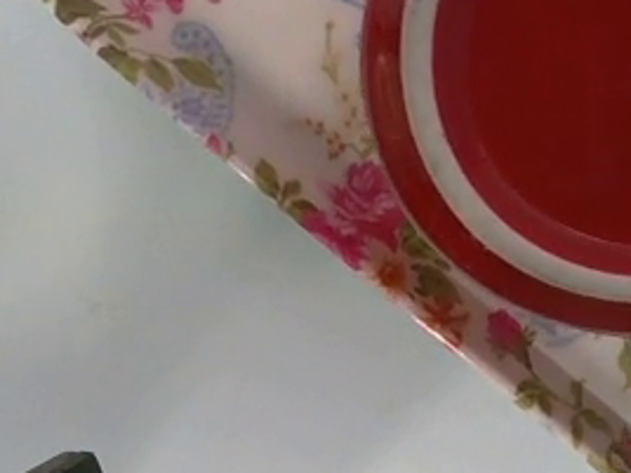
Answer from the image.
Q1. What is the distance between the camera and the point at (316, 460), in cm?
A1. 24.0 centimeters

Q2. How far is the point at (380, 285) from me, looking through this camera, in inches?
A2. 8.4 inches

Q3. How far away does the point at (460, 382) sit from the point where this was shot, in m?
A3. 0.229 meters

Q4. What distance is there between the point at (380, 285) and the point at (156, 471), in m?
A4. 0.087 meters

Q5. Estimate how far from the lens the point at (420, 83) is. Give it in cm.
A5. 13.1 centimeters

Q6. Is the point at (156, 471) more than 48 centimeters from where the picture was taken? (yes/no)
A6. No

